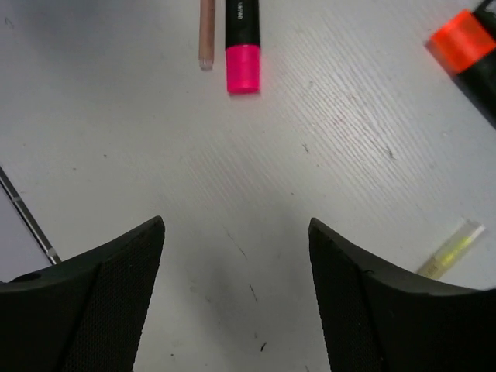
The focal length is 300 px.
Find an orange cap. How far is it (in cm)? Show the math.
Pixel: (462, 42)
Edges: (445, 25), (476, 62)
Apparent size = sqrt((476 - 445)^2 + (62 - 25)^2) = 48 px
Actual size ≈ 3.1 cm
Depth = focal length * actual size / apparent size = 300 * 3.1 / 48 = 19.4 cm
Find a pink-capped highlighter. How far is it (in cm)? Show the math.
Pixel: (245, 71)
Edges: (225, 47), (260, 47)
Apparent size = 260 - 225 = 35 px
Actual size ≈ 2.6 cm
Depth = focal length * actual size / apparent size = 300 * 2.6 / 35 = 22.3 cm
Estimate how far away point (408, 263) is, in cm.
22.6
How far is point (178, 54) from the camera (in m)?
0.251
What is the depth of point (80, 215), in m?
0.282
